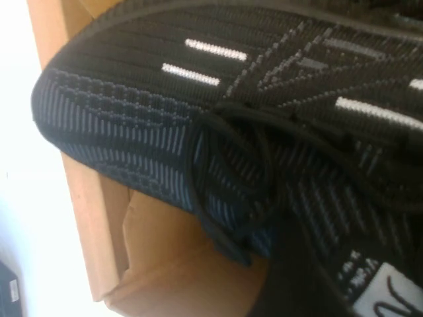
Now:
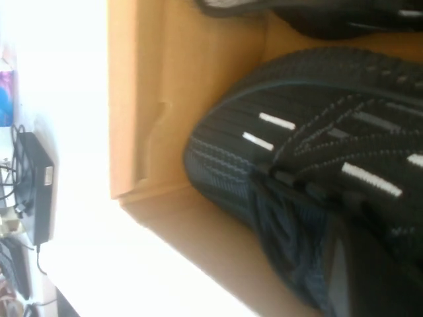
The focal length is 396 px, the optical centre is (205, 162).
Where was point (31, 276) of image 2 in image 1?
out of view
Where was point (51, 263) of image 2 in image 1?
out of view
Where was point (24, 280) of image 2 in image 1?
out of view
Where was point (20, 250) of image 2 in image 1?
out of view
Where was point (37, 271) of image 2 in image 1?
out of view
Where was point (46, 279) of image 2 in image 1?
out of view
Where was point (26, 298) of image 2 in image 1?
out of view
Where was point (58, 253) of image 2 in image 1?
out of view
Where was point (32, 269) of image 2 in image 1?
out of view
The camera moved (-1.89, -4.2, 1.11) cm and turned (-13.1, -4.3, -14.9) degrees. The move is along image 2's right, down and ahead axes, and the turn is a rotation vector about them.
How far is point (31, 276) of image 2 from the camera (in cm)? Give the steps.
Same point in image 1: out of view, so can't triangulate
Depth by eye ≈ 90.5 cm
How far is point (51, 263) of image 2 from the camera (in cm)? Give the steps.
Same point in image 1: out of view, so can't triangulate
Depth by eye ≈ 77.4 cm
